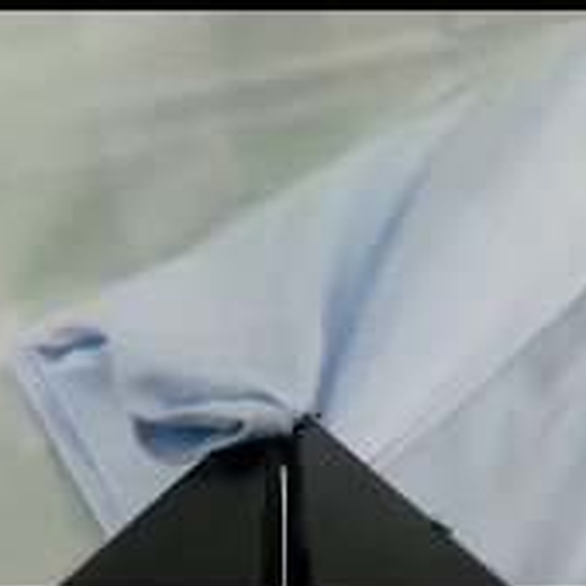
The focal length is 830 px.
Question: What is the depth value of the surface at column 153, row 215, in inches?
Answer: 10.2 inches or so.

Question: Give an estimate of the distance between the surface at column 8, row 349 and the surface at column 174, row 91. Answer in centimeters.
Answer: I get 9.4 centimeters.

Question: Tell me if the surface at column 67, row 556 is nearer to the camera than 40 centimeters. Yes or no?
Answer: yes

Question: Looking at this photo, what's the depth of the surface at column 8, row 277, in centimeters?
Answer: 24.6 centimeters from the camera.

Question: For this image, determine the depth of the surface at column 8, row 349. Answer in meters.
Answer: Estimated at 0.247 meters.

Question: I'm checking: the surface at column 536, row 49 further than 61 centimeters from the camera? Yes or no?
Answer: no

